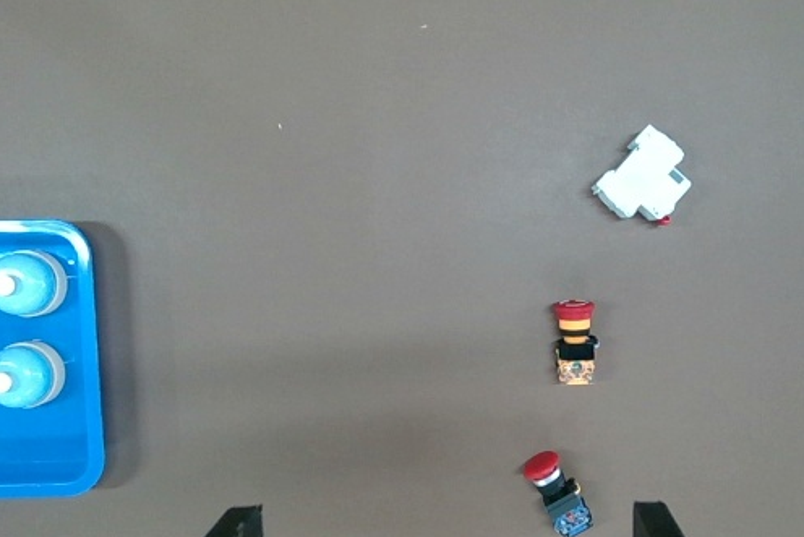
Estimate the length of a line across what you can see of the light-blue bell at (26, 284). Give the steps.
Physical span: about 6.2 cm
Edges: (26, 250), (26, 317)
Apparent span = 317 - 250 = 67 px
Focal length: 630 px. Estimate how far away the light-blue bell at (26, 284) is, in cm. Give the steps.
Distance = focal length * physical span / apparent span = 630 * 6.2 / 67 = 58.3 cm
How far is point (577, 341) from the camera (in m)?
0.59
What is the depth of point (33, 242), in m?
0.60
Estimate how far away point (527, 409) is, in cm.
61.8
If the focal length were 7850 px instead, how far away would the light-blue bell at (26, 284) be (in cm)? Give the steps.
Distance = focal length * physical span / apparent span = 7850 * 6.2 / 67 = 726.4 cm
